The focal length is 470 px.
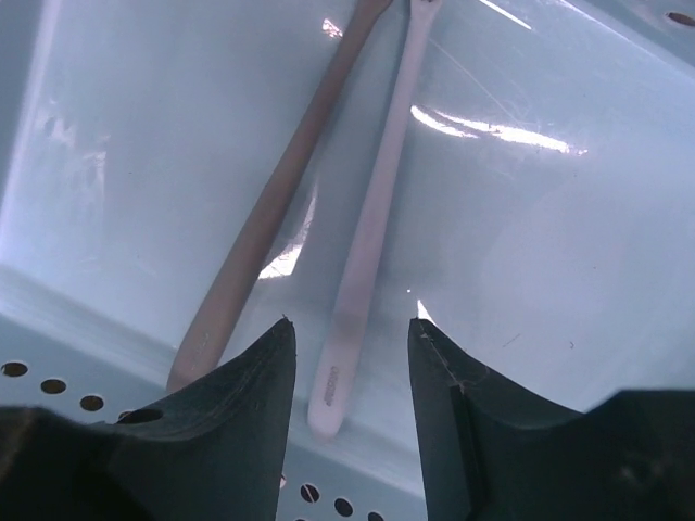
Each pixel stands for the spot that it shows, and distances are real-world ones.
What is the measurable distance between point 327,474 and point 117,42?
17.4 centimetres

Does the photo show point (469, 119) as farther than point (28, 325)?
No

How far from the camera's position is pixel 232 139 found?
15.5 cm

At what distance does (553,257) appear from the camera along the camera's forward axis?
0.530ft

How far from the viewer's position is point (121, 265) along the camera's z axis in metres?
0.17

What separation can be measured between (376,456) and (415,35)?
162 millimetres

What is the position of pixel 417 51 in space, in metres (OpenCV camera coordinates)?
(0.021, -0.062, 0.140)

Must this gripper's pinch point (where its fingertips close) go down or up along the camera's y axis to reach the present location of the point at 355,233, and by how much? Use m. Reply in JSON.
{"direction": "up", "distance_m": 0.028}

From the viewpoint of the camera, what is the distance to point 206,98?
0.15 m

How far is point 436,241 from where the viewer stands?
0.16 m

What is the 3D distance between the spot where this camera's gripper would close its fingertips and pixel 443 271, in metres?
0.04

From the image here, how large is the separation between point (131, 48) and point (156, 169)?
38 millimetres

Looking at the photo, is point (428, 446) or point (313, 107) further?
point (313, 107)

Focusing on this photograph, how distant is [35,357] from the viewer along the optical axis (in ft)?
0.58

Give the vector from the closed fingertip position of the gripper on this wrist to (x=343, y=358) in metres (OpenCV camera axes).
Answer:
(0.003, 0.019, 0.033)

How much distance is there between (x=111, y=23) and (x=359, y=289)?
0.12 m

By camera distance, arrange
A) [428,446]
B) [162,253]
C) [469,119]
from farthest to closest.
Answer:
1. [162,253]
2. [469,119]
3. [428,446]

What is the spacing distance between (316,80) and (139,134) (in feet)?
0.20

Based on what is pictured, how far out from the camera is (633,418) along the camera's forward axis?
33mm

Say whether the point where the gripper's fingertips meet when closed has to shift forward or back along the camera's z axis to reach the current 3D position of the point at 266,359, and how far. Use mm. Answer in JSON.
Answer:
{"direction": "back", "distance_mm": 45}

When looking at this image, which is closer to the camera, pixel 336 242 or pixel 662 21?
pixel 662 21

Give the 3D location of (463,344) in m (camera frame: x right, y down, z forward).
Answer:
(0.044, 0.032, 0.177)

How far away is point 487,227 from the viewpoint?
6.27 inches

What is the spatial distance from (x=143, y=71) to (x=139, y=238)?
0.185 ft

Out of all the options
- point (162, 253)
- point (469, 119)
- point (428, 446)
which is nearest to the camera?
point (428, 446)

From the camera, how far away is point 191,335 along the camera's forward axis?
17.9 centimetres

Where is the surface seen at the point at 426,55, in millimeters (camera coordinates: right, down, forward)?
(24, -61, 141)
